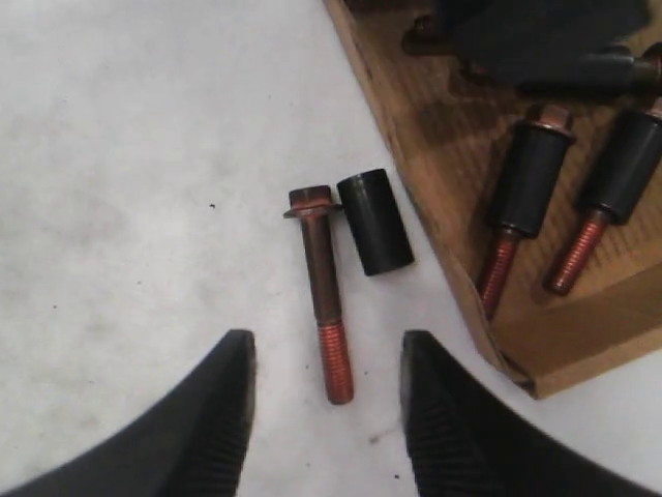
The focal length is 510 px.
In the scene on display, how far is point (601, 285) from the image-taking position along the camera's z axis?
178mm

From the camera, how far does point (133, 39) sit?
0.597 feet

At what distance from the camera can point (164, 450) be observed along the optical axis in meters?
0.070

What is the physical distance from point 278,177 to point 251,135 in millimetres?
18

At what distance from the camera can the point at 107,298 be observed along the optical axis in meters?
0.177

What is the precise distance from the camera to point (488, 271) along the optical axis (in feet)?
0.553

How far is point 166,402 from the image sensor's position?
0.275ft

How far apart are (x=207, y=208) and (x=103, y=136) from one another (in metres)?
0.044

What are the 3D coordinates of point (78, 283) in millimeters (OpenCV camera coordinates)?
(-88, 20, 177)

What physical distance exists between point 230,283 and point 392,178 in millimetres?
69

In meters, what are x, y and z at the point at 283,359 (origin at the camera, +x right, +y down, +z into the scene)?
(-0.017, 0.047, 0.179)

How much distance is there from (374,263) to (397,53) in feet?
0.251

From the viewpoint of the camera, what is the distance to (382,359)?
0.591 ft

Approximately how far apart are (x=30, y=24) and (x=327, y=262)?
135 millimetres

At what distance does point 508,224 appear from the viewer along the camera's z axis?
0.538ft

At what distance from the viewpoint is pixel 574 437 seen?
181mm

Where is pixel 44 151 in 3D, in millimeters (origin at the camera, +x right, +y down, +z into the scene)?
(-100, -26, 179)

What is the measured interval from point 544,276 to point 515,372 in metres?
0.044
